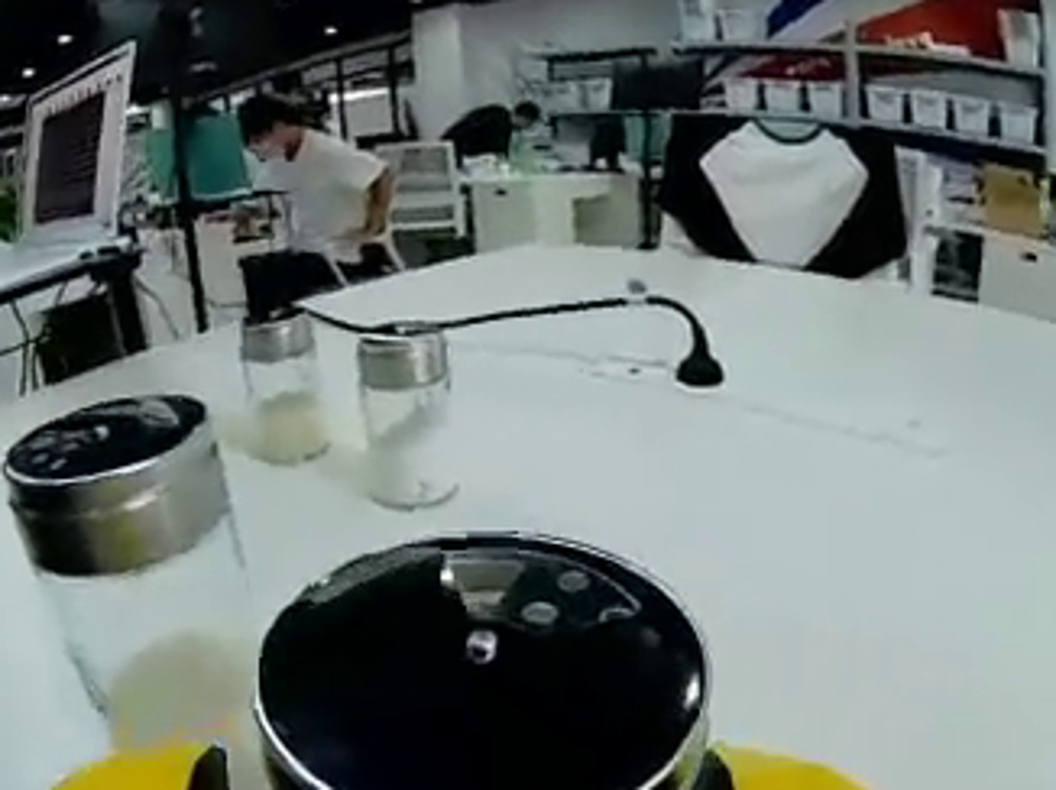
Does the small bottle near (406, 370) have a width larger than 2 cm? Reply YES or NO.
YES

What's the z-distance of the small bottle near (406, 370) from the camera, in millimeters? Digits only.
320

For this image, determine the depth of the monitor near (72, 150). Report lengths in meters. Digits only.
0.716

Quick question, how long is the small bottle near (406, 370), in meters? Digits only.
0.089

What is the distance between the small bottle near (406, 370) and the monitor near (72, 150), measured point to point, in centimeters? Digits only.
70.8

